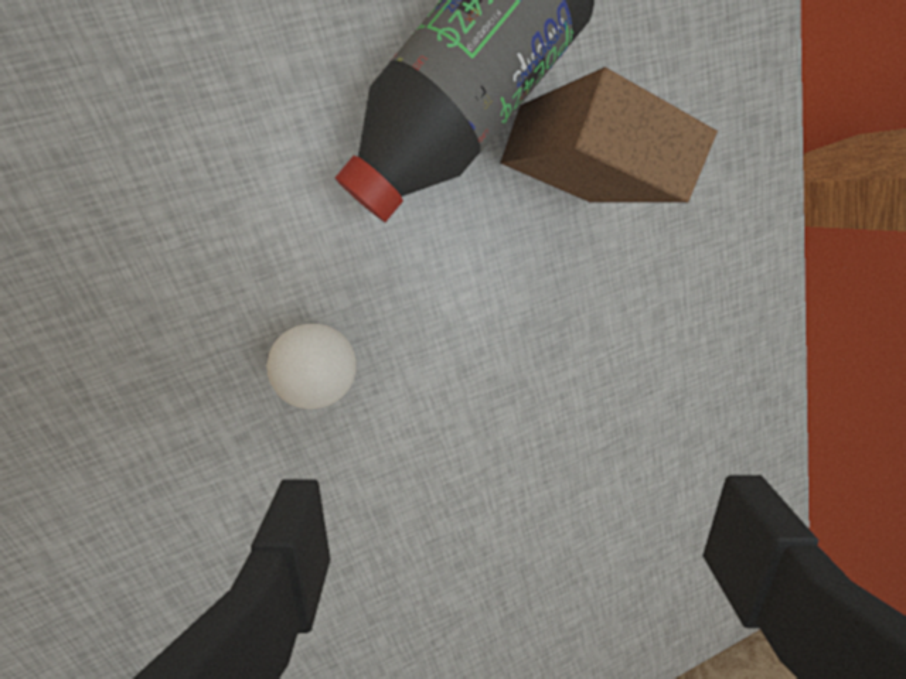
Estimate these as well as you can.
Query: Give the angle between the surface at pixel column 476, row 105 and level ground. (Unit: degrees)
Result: 19
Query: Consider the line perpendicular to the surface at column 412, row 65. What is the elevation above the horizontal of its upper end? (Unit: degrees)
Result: 44
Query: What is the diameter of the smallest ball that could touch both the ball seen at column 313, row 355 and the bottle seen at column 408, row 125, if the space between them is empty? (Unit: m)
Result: 0.058
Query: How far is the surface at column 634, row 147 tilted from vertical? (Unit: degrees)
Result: 90
